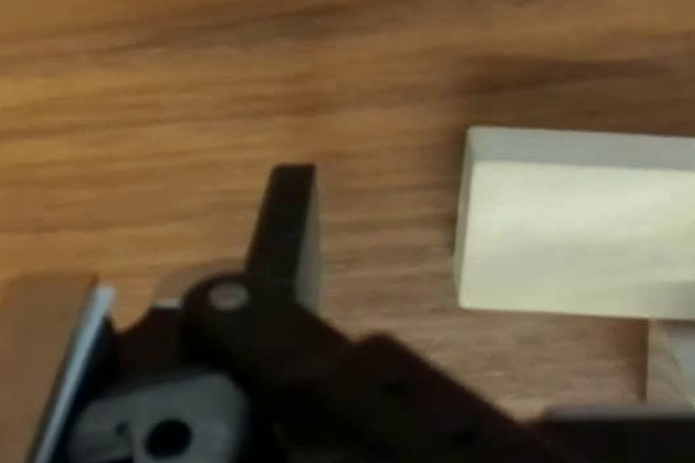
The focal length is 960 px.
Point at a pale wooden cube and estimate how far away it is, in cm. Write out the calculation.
Pixel: (648, 227)
Opposite edges: (634, 318), (643, 135)
Size in the image = √((643 − 634)² + (318 − 135)²) = 183 px
Real size ≈ 3.3 cm
Distance = focal length × real size ÷ size in the image = 960 × 3.3 ÷ 183 = 17.3 cm
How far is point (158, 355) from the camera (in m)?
0.112
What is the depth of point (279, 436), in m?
0.100
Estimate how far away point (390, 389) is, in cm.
9.0
